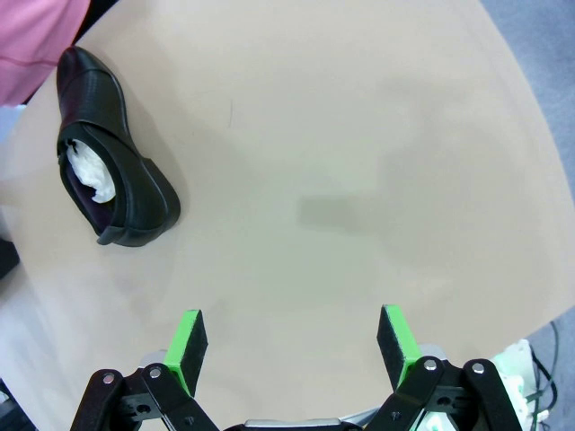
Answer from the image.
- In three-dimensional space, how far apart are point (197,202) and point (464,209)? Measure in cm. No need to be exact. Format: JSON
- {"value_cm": 27}
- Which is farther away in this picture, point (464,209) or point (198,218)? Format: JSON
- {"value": "point (198,218)"}
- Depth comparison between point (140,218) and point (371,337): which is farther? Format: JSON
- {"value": "point (371,337)"}
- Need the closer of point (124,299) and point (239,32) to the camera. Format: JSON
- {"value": "point (239,32)"}
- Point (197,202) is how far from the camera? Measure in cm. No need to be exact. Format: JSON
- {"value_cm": 33}
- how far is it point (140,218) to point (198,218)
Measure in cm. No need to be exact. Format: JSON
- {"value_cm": 7}
